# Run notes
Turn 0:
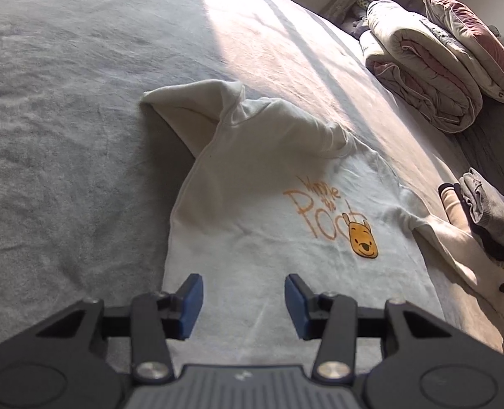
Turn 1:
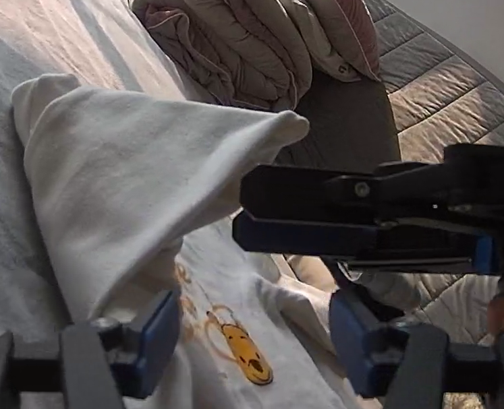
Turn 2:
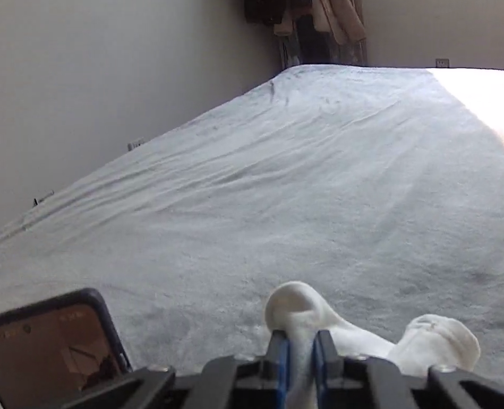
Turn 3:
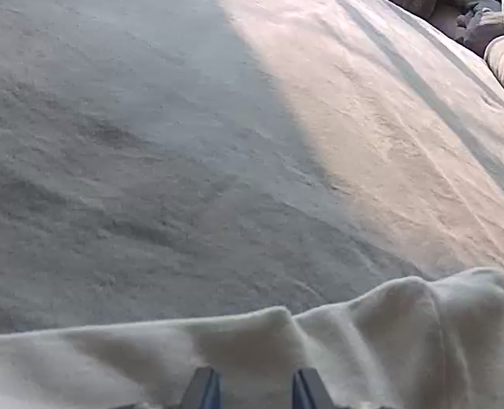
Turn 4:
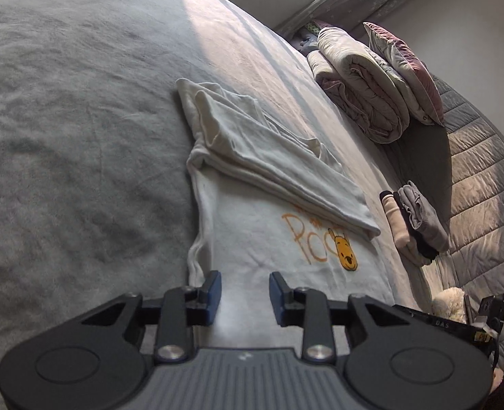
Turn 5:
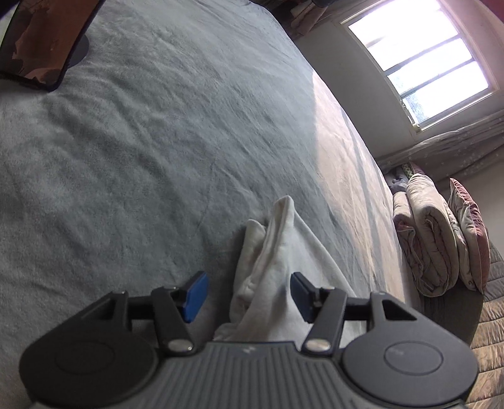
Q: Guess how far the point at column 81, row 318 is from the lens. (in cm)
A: 6.5
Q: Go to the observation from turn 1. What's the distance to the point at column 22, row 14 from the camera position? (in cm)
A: 37.8
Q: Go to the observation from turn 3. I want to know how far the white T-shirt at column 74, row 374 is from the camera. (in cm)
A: 14.3
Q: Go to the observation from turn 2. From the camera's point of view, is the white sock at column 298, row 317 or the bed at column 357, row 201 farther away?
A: bed
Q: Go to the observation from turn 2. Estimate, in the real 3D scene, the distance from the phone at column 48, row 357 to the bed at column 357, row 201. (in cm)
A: 40.3
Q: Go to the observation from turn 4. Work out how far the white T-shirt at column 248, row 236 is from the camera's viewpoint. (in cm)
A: 20.0
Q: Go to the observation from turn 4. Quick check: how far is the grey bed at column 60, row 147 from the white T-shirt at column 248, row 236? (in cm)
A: 15.3
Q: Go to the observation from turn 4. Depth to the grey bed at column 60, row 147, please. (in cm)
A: 12.5
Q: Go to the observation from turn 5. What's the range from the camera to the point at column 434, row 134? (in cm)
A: 170.0
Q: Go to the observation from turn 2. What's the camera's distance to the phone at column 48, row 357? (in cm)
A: 14.9
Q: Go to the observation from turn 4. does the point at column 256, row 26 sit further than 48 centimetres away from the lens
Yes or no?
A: yes
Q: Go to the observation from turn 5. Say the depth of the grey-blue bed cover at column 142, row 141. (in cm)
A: 15.4
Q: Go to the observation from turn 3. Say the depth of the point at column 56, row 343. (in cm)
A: 14.8
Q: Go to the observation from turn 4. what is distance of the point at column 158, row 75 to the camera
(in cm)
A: 23.9
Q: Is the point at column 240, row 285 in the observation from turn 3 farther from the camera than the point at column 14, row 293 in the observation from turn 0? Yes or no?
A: yes
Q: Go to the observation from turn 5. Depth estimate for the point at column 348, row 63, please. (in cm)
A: 179.7
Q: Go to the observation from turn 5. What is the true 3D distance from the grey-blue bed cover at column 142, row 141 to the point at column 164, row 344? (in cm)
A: 14.3
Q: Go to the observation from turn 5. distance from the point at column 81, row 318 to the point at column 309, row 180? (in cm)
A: 34.0
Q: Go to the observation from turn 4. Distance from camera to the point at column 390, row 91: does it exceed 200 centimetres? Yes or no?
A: no
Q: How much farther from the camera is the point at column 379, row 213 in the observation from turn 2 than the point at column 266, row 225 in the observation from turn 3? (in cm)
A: 19.0
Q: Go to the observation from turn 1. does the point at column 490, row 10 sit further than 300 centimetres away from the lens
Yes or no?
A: no
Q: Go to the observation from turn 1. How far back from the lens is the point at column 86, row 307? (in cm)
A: 17.1
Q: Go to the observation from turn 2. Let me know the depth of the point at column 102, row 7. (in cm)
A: 145.9
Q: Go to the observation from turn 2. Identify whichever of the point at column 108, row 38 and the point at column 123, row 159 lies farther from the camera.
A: point at column 108, row 38
